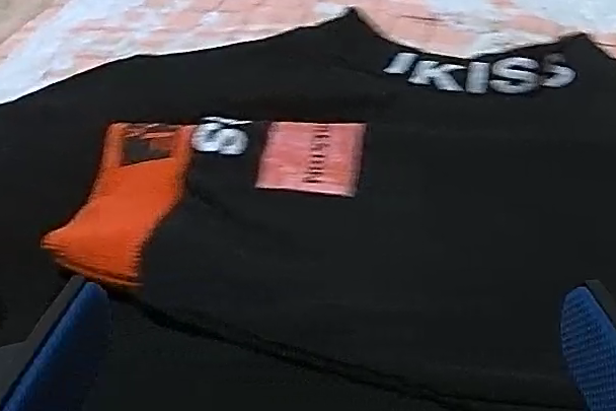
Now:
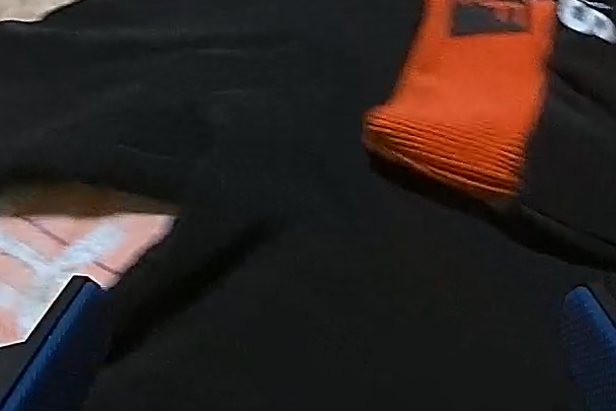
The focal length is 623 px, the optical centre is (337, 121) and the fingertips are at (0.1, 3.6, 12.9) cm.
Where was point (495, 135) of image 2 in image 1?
[129, 245]
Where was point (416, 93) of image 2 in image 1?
[85, 215]
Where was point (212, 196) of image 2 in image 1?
out of view
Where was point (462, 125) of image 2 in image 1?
[107, 239]
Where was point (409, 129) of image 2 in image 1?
[70, 245]
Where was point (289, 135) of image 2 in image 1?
[3, 254]
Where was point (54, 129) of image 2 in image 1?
out of view
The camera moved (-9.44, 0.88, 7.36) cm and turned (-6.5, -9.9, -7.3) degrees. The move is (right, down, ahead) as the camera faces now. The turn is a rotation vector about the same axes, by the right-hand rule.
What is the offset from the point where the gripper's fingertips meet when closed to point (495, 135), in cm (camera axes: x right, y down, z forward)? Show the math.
Match in image 1: (129, 245)
Lens distortion: too large to triangulate
Depth by eye ≈ 18.1 cm
Right of the camera = (x - centre x) · depth / focal length = (495 - 337) · 18.1 / 623 = 4.6 cm
Down from the camera = (y - centre y) · depth / focal length = (135 - 121) · 18.1 / 623 = 0.4 cm
From the fingertips = (right, down, depth) - fingertips = (4.6, 0.4, 18.1) - (0.1, 3.6, 12.9) = (4.5, -3.2, 5.2) cm
Between the fingers? no
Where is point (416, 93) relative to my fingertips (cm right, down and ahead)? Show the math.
Match in image 1: (85, 215)
Lens distortion: too large to triangulate
Depth by eye ≈ 20.5 cm
Right of the camera = (x - centre x) · depth / focal length = (416 - 337) · 20.5 / 623 = 2.6 cm
Down from the camera = (y - centre y) · depth / focal length = (93 - 121) · 20.5 / 623 = -0.9 cm
From the fingertips = (right, down, depth) - fingertips = (2.6, -0.9, 20.5) - (0.1, 3.6, 12.9) = (2.5, -4.5, 7.6) cm
Between the fingers? no
